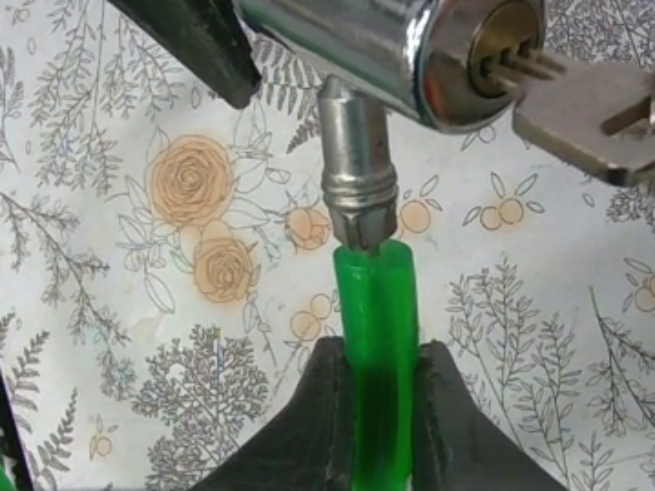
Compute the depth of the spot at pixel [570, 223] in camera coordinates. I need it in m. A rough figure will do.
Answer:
~0.28 meters
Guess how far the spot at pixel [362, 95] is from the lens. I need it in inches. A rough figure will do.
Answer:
~4 inches
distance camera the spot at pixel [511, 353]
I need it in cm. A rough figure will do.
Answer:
~29 centimeters
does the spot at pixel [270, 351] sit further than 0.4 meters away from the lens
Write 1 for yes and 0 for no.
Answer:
0
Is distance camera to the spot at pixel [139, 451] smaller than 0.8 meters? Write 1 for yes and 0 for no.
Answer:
1
